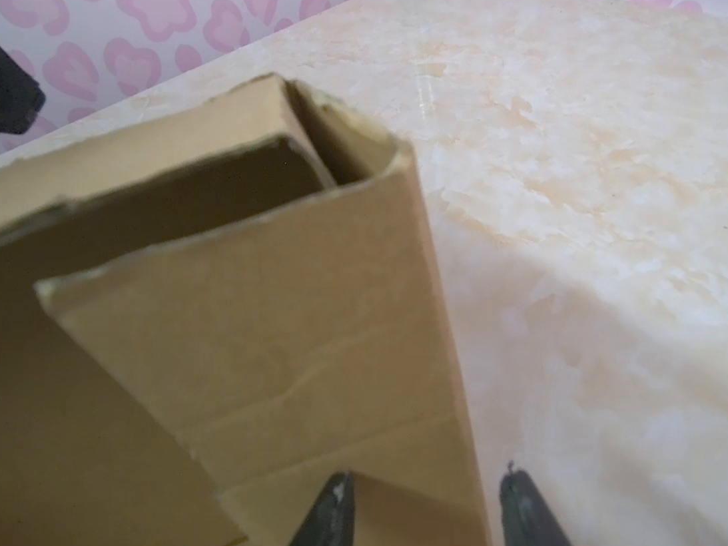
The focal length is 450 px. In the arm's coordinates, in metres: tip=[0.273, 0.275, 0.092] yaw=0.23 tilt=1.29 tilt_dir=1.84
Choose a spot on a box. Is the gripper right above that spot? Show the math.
Box: at (88, 472)
Where the gripper would land: (426, 497)
Offset right in the picture ≈ -0.102 m
Offset up in the picture ≈ 0.017 m
Picture right, in the arm's axes = (cos(yaw), sin(yaw)) = (cos(0.23), sin(0.23)) = (0.974, 0.228)
Picture up, in the arm's axes = (-sin(yaw), cos(yaw)) = (-0.228, 0.974)
Move = offset right * picture right + offset up * picture up = -0.102 * (0.974, 0.228) + 0.017 * (-0.228, 0.974) = (-0.103, -0.007) m
Target = tip + move = (0.273, 0.275) + (-0.103, -0.007) = (0.170, 0.268) m
Distance to move = sqrt((-0.103)^2 + (-0.007)^2) = 0.103 m
Lined up (within 0.02 m)? 0.103 >= 0.02, so no
